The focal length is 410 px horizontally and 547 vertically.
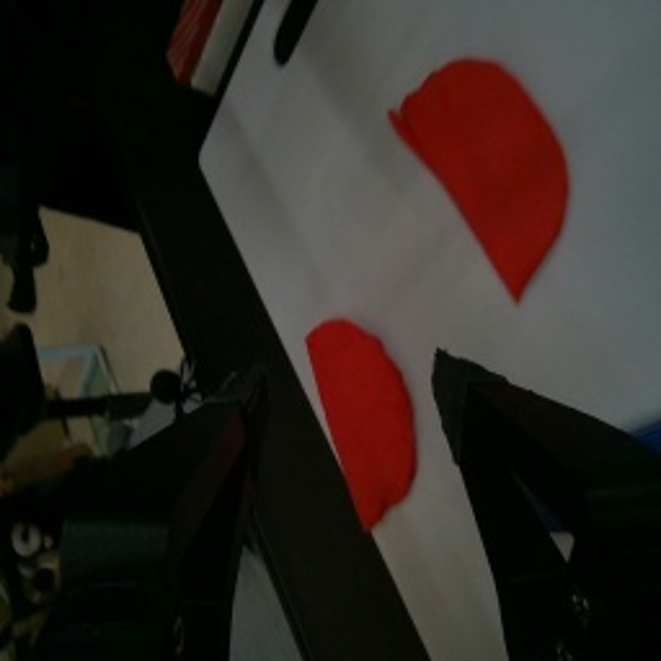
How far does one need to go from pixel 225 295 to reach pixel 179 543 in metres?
0.292

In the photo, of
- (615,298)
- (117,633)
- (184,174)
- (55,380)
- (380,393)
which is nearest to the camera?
(117,633)

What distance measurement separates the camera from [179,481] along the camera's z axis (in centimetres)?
7.9

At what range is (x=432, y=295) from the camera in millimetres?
232

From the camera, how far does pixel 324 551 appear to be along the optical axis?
29.4 centimetres

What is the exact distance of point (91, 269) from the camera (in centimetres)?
244.9

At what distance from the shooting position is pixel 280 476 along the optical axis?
319mm

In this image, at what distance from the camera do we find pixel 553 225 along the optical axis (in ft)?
0.622

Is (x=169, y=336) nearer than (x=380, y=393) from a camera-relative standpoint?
No

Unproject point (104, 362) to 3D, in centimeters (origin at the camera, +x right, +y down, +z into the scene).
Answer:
(-134.2, 15.3, 237.6)

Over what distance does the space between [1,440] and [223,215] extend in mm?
669

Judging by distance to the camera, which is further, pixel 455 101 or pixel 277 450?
pixel 277 450

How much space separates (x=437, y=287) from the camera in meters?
0.229

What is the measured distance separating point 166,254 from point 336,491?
0.850 ft

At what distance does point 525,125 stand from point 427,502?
0.162 meters

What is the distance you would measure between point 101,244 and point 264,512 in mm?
2437

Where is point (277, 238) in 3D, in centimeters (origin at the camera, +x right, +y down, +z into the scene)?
(-4.2, -5.1, 30.9)

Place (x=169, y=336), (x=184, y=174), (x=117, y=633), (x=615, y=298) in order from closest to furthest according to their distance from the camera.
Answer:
(x=117, y=633)
(x=615, y=298)
(x=184, y=174)
(x=169, y=336)

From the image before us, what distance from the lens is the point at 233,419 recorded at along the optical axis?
0.346ft

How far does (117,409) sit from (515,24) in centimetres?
94.4

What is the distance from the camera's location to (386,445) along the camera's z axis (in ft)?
0.834

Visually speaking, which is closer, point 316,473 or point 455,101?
point 455,101

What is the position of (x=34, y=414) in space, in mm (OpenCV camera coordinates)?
(-531, 115, 717)
